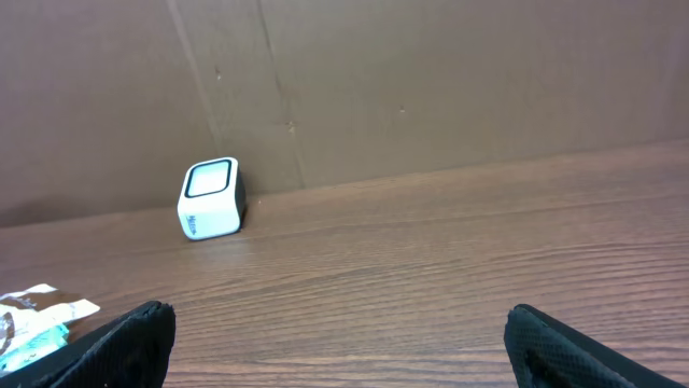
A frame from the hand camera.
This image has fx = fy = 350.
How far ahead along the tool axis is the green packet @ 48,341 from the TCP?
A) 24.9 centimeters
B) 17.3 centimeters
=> B
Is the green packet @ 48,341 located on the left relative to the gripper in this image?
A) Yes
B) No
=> A
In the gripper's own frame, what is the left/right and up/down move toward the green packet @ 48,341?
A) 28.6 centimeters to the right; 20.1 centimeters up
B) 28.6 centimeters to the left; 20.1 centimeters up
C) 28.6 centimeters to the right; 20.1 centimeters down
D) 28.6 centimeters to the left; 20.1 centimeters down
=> D
